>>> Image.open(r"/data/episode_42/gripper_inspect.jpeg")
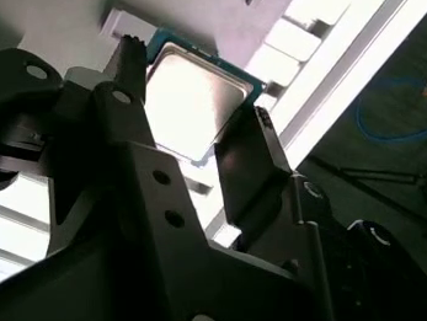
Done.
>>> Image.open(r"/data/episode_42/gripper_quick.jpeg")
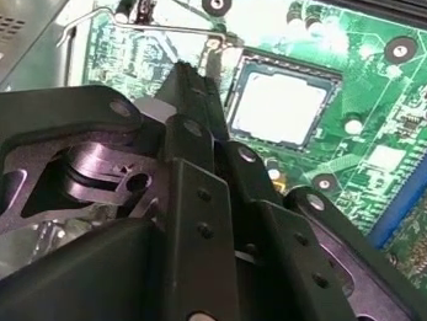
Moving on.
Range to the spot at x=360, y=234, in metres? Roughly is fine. 0.12 meters
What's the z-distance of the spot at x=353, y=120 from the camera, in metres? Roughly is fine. 0.22 meters
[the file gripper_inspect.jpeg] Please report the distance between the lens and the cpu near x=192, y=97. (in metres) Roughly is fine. 0.15 meters
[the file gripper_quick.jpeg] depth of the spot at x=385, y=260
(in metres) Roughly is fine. 0.12 meters
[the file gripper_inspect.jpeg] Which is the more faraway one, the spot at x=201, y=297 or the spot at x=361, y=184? the spot at x=361, y=184
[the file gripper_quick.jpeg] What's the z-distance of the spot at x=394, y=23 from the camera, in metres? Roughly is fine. 0.19 meters
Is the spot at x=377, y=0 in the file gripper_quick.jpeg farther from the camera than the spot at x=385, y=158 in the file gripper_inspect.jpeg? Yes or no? no
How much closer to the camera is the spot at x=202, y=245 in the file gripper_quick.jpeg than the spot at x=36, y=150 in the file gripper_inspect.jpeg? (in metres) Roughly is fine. 0.02 meters
